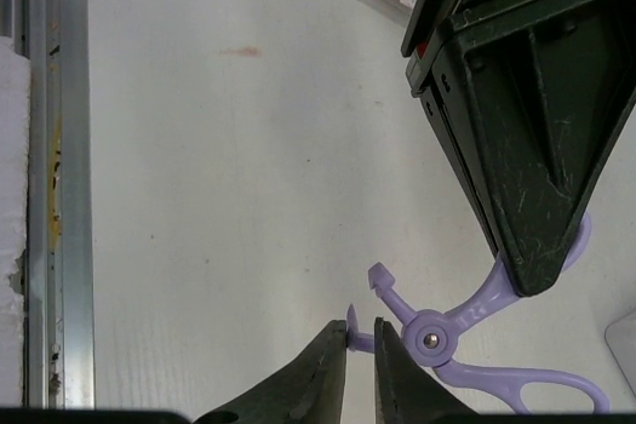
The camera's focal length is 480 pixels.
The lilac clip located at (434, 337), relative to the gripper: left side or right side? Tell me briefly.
I'm going with right.
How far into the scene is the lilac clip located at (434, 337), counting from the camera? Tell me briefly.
16.4 cm or so.
